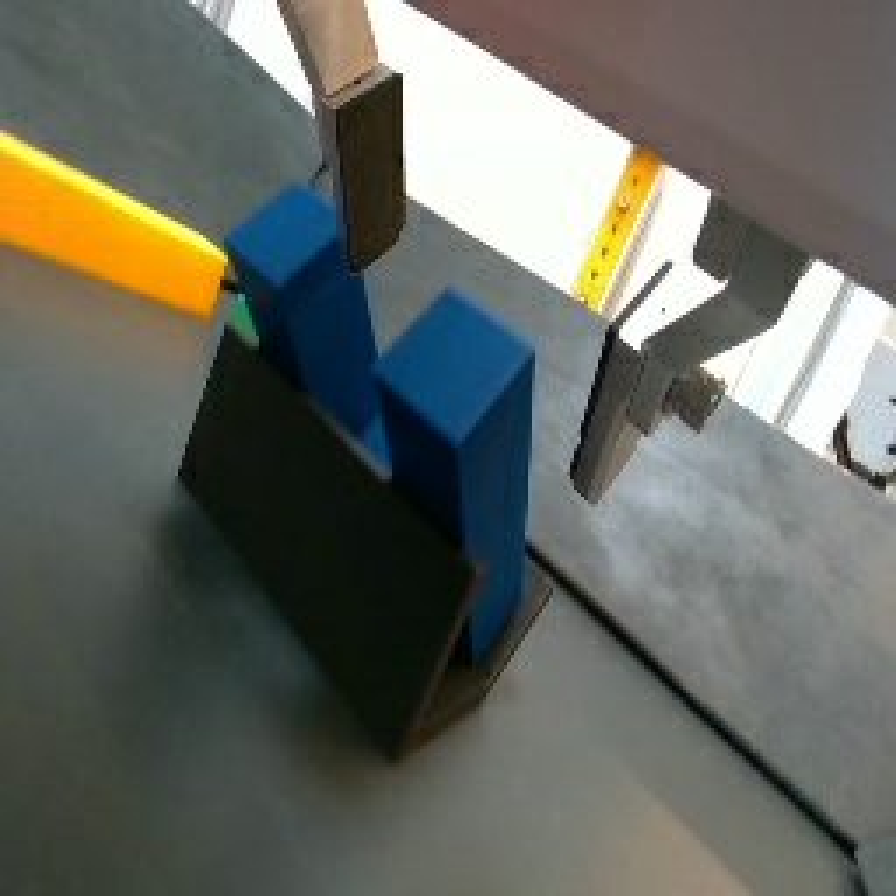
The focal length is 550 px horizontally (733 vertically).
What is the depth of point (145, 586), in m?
0.15
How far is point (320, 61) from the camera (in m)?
0.13
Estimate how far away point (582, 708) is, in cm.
24.5
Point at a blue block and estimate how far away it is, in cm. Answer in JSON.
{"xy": [456, 390], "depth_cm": 13.3}
